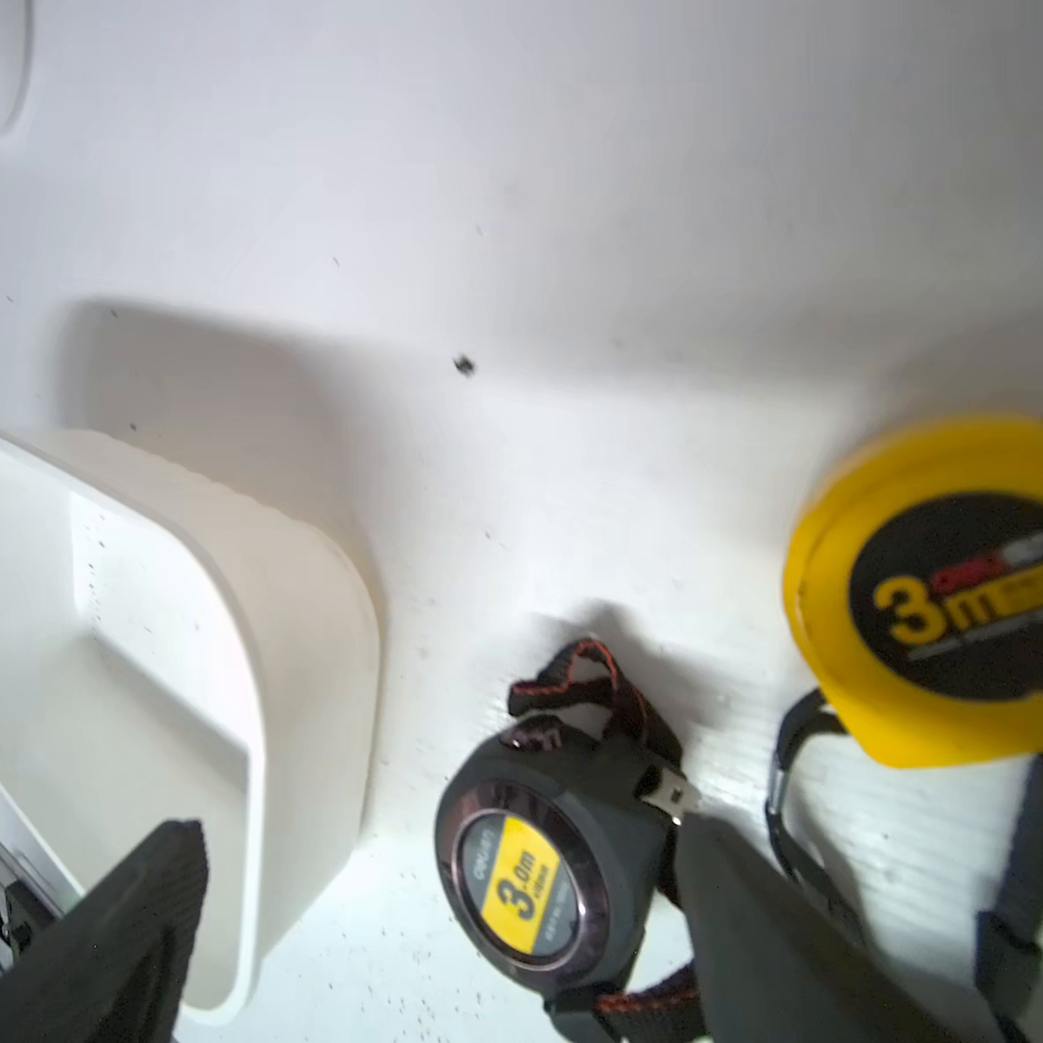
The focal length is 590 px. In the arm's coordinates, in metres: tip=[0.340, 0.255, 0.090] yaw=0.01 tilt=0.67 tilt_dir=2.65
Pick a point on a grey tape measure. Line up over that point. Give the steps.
Grey tape measure: pixel (540, 894)
Spot straight below the gripper: (608, 675)
Error right in the image ~ -0.004 m
Error up in the image ~ -0.044 m
Image right, in the arm's axes = (cos(yaw), sin(yaw)) = (cos(0.01), sin(0.01)) = (1.000, 0.010)
Image up, in the arm's axes = (-sin(yaw), cos(yaw)) = (-0.010, 1.000)
Move = error right * image right + error up * image up = -0.004 * (1.000, 0.010) + (-0.044) * (-0.010, 1.000) = (-0.004, -0.044) m
Target = tip + move = (0.340, 0.255) + (-0.004, -0.044) = (0.336, 0.211) m
Length of the move = sqrt((-0.004)**2 + (-0.044)**2) = 0.044 m
Lined up already (within 0.02 m)? 0.044 >= 0.02, so no
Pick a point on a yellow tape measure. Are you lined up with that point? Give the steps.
Yellow tape measure: pixel (992, 588)
Spot straight below the gripper: (608, 675)
Error right in the image ~ 0.070 m
Error up in the image ~ 0.039 m
Image right, in the arm's axes = (cos(yaw), sin(yaw)) = (cos(0.01), sin(0.01)) = (1.000, 0.010)
Image up, in the arm's axes = (-sin(yaw), cos(yaw)) = (-0.010, 1.000)
Move = error right * image right + error up * image up = 0.070 * (1.000, 0.010) + 0.039 * (-0.010, 1.000) = (0.070, 0.040) m
Target = tip + move = (0.340, 0.255) + (0.070, 0.040) = (0.410, 0.295) m
Length of the move = sqrt(0.070**2 + 0.040**2) = 0.081 m
Lined up (within 0.02 m)? 0.081 >= 0.02, so no
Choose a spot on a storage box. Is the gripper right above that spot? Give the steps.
Storage box: pixel (142, 631)
Spot straight below the gripper: (608, 675)
Error right in the image ~ -0.239 m
Error up in the image ~ -0.037 m, after correcting for the viewing angle (in raw pixels, the point is above the landing spot)
Image right, in the arm's axes = (cos(yaw), sin(yaw)) = (cos(0.01), sin(0.01)) = (1.000, 0.010)
Image up, in the arm's axes = (-sin(yaw), cos(yaw)) = (-0.010, 1.000)
Move = error right * image right + error up * image up = -0.239 * (1.000, 0.010) + (-0.037) * (-0.010, 1.000) = (-0.239, -0.039) m
Target = tip + move = (0.340, 0.255) + (-0.239, -0.039) = (0.101, 0.216) m
Length of the move = sqrt((-0.239)**2 + (-0.039)**2) = 0.242 m
Lined up (within 0.02 m)? 0.242 >= 0.02, so no
